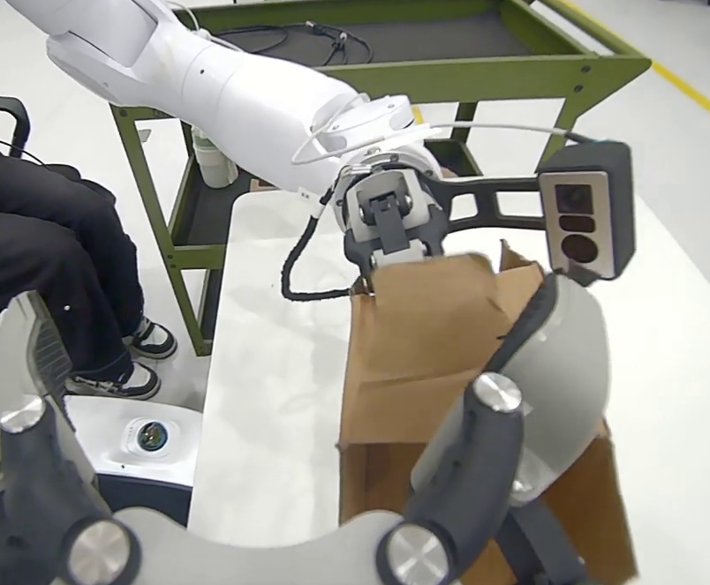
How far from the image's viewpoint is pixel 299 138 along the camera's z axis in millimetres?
313

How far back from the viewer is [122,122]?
0.53 metres

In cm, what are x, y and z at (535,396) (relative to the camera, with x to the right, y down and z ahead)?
(3.4, 2.0, 9.1)

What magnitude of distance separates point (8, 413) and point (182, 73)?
34.9cm

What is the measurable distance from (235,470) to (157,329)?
0.75 m

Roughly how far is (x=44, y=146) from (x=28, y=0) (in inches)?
68.73

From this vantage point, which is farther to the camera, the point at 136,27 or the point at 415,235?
the point at 136,27

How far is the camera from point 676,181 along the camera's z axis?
5.974 ft

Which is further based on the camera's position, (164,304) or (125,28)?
(164,304)

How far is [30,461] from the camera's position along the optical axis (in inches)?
2.50

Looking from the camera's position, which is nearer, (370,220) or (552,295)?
(552,295)

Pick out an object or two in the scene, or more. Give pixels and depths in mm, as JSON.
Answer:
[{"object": "green trolley", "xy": [475, 64], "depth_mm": 567}]

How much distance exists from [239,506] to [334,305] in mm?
243

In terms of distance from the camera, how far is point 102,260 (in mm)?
752

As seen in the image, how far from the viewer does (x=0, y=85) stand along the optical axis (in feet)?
6.11

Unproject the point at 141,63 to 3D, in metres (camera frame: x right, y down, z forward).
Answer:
(-0.191, -0.205, 0.338)

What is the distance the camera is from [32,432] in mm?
68

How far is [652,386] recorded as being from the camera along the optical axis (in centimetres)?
47.6
